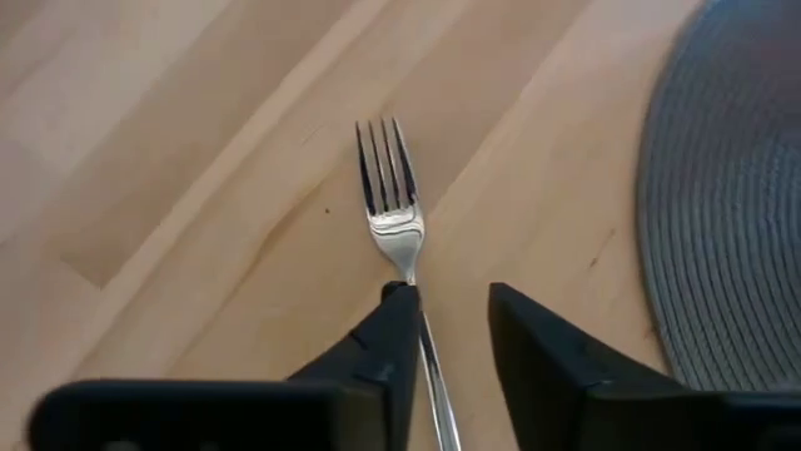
In this wrist-cam shot, is the silver fork at x=393, y=211 on the left or the right side of the fingers? Reply in plain English.
That's left.
what's the forward distance to the handle at x=438, y=392 from the fingertips along the approach axis
Reply in plain English.
Estimated 5.0 centimeters.
Seen from my wrist camera, is the handle at x=438, y=392 above or below my line, and how far? Reply in plain English.
Around 7.7 centimeters down, I think.
